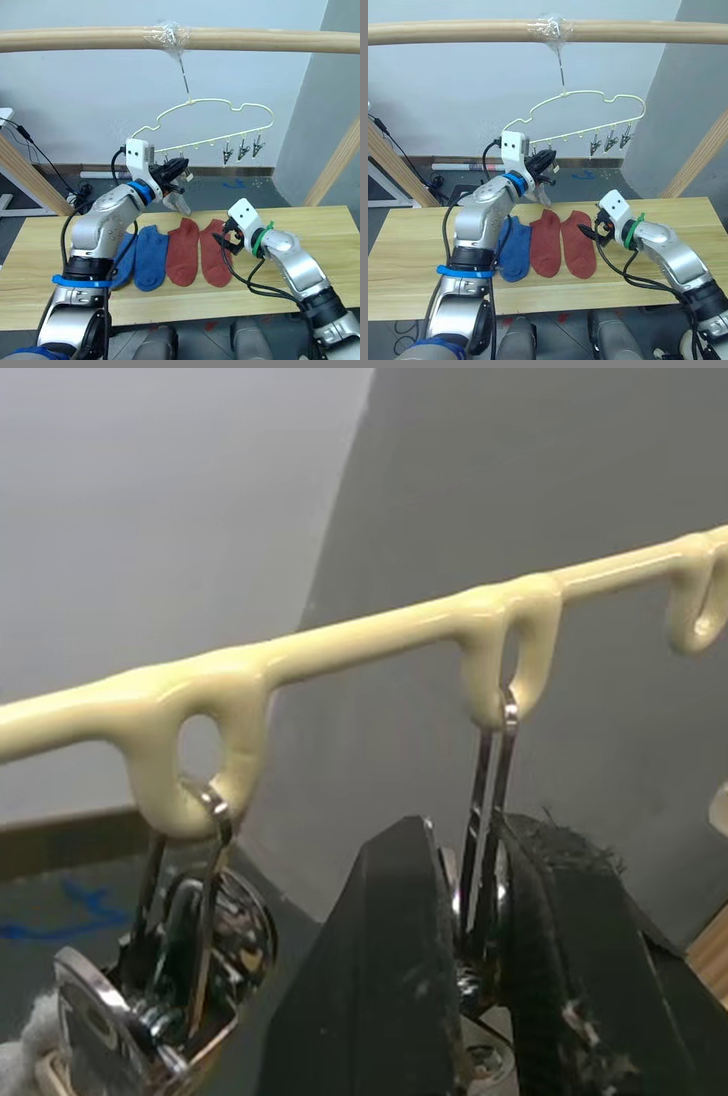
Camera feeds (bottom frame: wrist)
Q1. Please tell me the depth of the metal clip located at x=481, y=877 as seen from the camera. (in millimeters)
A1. 88 mm

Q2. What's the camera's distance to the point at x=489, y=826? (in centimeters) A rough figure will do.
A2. 9 cm

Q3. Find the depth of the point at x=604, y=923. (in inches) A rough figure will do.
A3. 3 in

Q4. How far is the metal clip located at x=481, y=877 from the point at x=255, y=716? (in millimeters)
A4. 30 mm

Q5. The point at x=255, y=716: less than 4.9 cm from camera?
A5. nope

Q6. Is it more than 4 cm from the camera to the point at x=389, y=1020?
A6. yep

